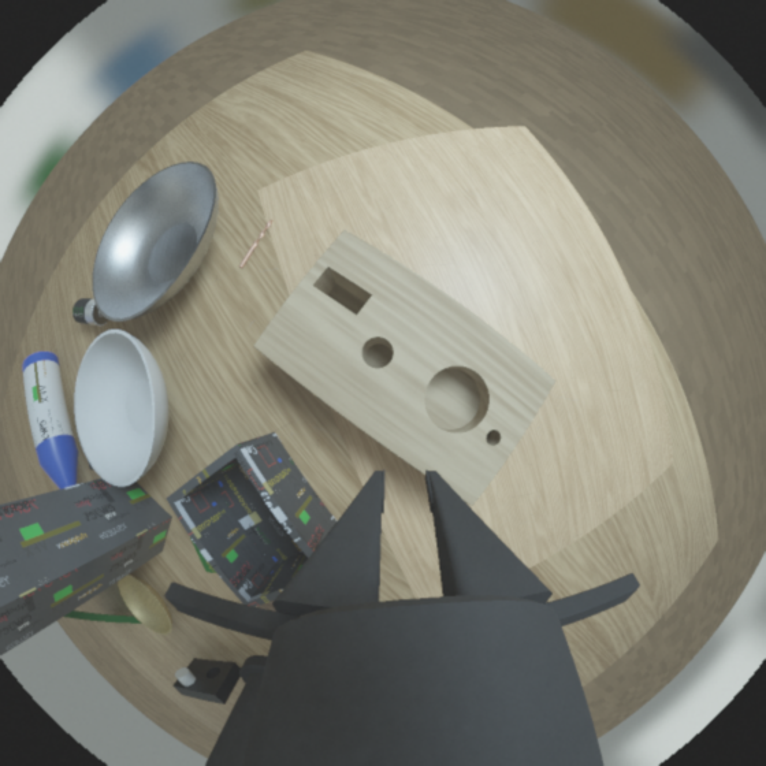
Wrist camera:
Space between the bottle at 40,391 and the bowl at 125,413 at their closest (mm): 84
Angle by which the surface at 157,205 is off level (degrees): 47
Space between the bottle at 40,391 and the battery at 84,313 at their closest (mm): 79
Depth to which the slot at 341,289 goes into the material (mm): 35
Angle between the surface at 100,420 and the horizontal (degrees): 55
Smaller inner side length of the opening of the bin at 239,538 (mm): 74
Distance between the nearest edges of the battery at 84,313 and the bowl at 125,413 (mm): 59
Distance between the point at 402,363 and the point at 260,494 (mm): 126
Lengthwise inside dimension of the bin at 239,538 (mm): 94
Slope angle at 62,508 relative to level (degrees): 90
